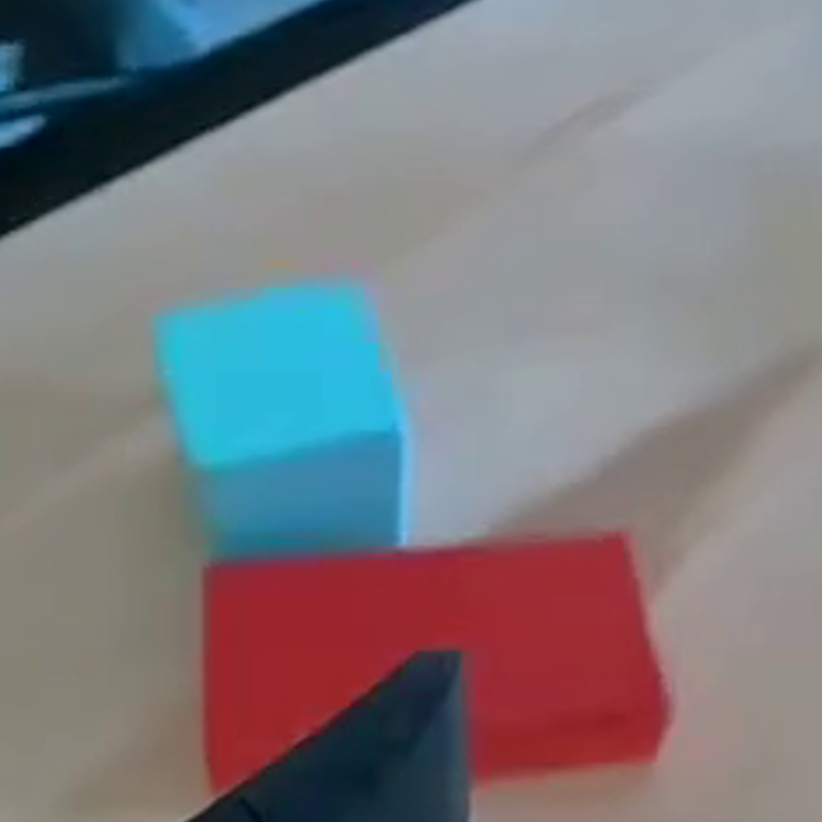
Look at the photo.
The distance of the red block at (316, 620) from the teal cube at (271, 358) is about 0.04 m.
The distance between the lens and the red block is 0.15 m.
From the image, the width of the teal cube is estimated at 0.03 m.
